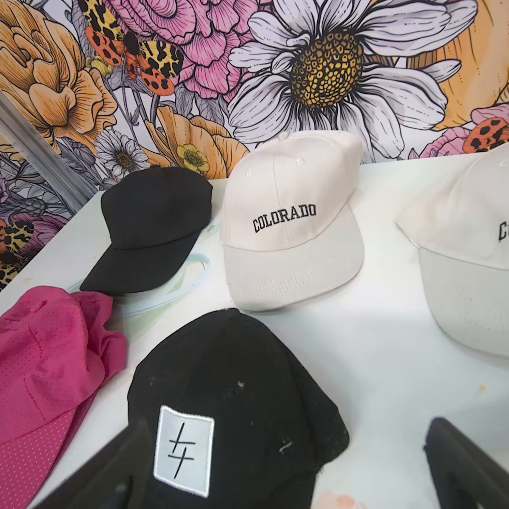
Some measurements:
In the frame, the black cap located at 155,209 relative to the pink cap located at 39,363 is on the right.
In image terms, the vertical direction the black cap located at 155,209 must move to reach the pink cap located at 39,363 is down.
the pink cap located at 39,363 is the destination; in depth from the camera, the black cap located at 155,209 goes closer
